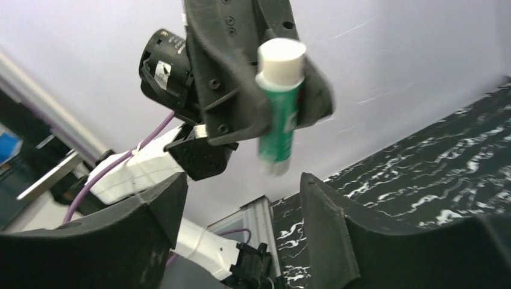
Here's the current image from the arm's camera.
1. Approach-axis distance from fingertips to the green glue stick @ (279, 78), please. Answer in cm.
approximately 0.8 cm
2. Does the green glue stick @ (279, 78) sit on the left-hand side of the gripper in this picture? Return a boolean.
false
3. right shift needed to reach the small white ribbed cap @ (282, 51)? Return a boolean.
true
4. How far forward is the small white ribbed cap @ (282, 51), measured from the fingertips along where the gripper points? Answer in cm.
approximately 1.7 cm
